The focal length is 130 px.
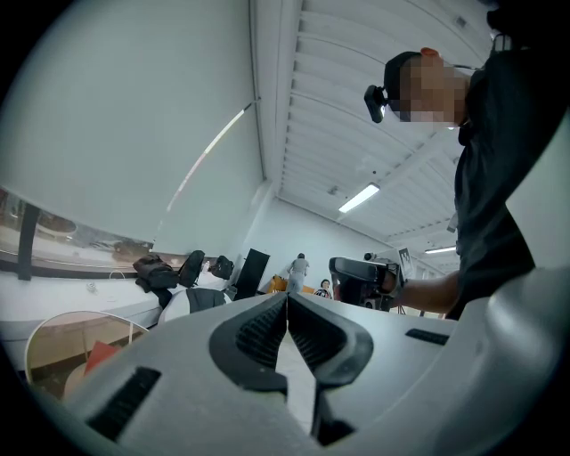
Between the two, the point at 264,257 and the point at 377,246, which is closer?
the point at 264,257

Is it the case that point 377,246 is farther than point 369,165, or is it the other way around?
point 377,246

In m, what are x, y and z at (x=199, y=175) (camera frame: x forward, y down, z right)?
(1.050, -0.467, -0.744)

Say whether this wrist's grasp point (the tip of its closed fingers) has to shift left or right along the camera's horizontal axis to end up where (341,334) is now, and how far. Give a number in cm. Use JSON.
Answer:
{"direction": "right", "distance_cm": 2.2}

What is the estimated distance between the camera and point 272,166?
242.3 cm

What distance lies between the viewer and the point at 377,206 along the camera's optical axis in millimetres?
2688

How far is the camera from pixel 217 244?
6.376 ft

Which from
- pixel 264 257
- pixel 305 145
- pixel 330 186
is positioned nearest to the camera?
pixel 305 145

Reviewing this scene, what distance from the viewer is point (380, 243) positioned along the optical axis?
3833 mm

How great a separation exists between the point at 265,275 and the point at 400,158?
3.641 m

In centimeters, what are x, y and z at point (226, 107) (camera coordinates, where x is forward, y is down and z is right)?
(91.0, -106.7, -50.4)

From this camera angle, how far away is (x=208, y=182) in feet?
3.977

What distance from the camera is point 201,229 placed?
1402 mm

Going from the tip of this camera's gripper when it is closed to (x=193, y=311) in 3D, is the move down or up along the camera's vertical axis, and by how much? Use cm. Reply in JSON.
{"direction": "down", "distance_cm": 64.7}

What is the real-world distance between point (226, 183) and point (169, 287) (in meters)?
1.267

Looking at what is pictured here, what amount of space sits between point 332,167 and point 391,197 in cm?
133.3

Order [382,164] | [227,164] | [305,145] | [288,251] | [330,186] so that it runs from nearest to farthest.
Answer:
[227,164] → [382,164] → [305,145] → [330,186] → [288,251]

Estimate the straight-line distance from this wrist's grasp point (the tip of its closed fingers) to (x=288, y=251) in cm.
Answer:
351.4

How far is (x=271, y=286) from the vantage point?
2841 millimetres

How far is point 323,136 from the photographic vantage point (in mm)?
1751

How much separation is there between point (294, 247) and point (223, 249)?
6.375ft

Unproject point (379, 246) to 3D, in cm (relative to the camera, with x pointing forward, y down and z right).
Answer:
(381.0, 61.5, 311.4)

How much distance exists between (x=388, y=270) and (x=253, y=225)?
8.825ft

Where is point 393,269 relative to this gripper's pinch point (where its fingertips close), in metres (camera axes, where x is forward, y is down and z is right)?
(0.089, 0.023, 0.190)

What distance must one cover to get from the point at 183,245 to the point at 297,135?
2.190 m

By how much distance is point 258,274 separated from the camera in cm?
234.7

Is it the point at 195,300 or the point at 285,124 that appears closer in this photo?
the point at 195,300
